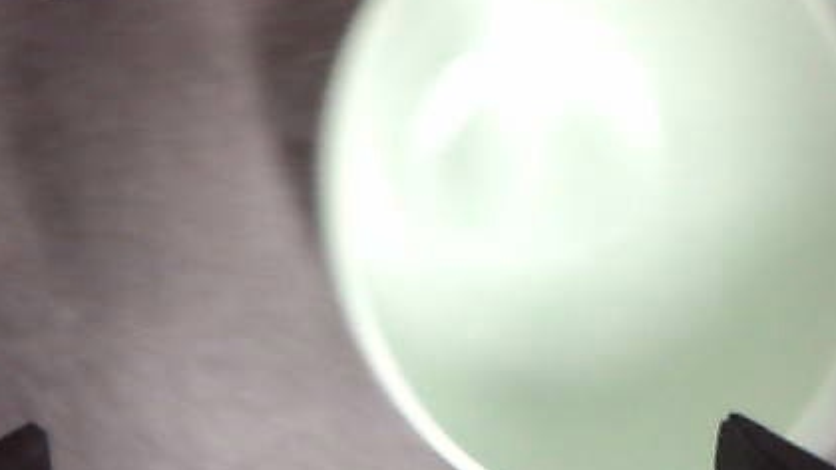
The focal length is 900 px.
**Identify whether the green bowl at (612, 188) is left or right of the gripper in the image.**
Right

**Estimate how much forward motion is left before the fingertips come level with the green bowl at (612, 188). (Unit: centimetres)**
About 12 centimetres

